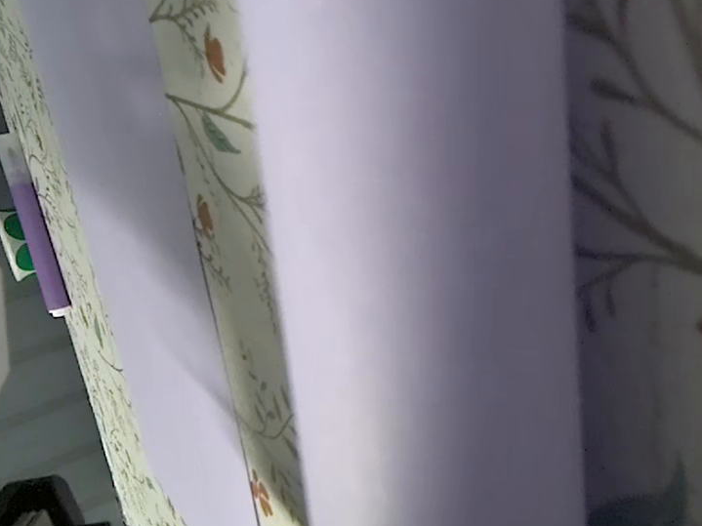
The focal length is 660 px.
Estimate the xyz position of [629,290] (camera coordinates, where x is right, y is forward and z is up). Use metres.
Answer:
(0.033, 0.072, -0.003)

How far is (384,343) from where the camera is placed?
6.3cm

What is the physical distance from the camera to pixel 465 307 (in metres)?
0.060

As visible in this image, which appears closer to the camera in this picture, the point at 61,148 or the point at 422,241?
the point at 422,241

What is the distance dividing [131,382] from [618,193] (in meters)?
0.380

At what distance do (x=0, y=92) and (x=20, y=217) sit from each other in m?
0.090

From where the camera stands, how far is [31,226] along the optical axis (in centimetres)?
54.5

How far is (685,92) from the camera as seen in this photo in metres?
0.060

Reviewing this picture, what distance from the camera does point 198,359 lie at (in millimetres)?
256

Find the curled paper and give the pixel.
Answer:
(412, 203)

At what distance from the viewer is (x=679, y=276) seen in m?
0.066

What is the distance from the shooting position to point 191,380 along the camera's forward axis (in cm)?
27.8

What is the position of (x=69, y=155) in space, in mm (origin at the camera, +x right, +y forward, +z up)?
(-138, 374, 51)

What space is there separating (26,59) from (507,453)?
40.5 cm

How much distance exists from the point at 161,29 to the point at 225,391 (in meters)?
0.110

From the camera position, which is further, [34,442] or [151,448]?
[34,442]

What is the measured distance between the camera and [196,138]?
19.0 centimetres
